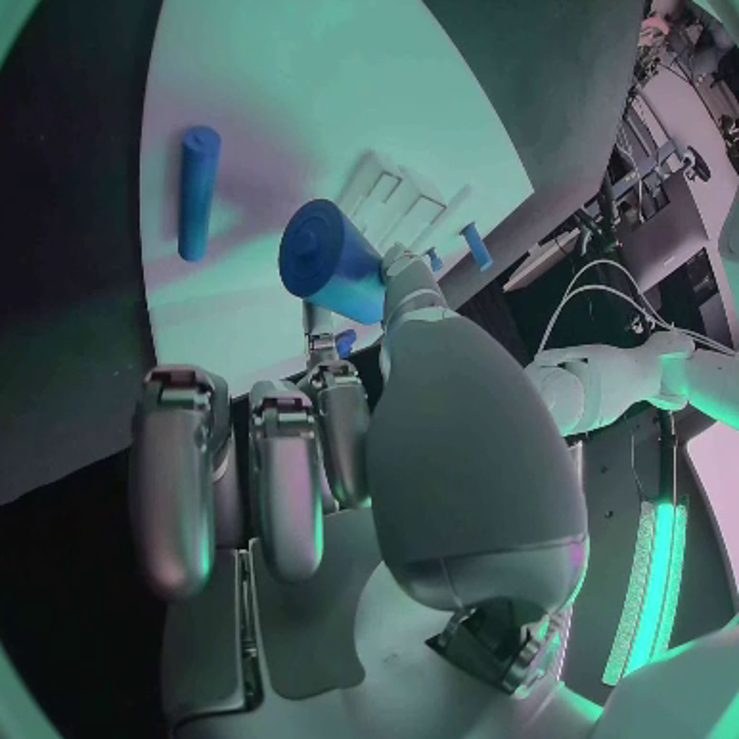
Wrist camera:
1. Tell me the distance between the camera and the surface at (x=232, y=117). A rough figure will do. Use a full sentence.
From the viewpoint of this photo, the surface at (x=232, y=117) is 0.07 m away.
2. Find the distance between the surface at (x=240, y=324) and the slim blue peg @ (x=196, y=192). A rough figure will do. Use a full sentence.
The surface at (x=240, y=324) and the slim blue peg @ (x=196, y=192) are 0.14 m apart.
3. If I'm looking through this camera, how far away is the slim blue peg @ (x=196, y=192)? A rough figure will do. Use a full sentence.
The slim blue peg @ (x=196, y=192) appears at a camera distance of 0.07 m.
4. At what distance from the camera does the surface at (x=420, y=96) appear? A rough figure will do. Use a full sentence.
Seen from the camera, the surface at (x=420, y=96) lies at a depth of 0.10 m.
5. Would the surface at (x=259, y=186) be more than 0.07 m from the camera in this shot? Write 1 for yes and 0 for no.
1
6. Which has the larger distance to the camera, the surface at (x=240, y=324) or the surface at (x=351, y=177)? Use a full sentence.
Measured from the camera, the farther of the surface at (x=240, y=324) and the surface at (x=351, y=177) is the surface at (x=240, y=324).
7. Next: the surface at (x=514, y=182) or the surface at (x=372, y=85), which is closer to the camera? Use a full sentence.
Of the surface at (x=514, y=182) and the surface at (x=372, y=85), the one in front from the camera's view is the surface at (x=372, y=85).
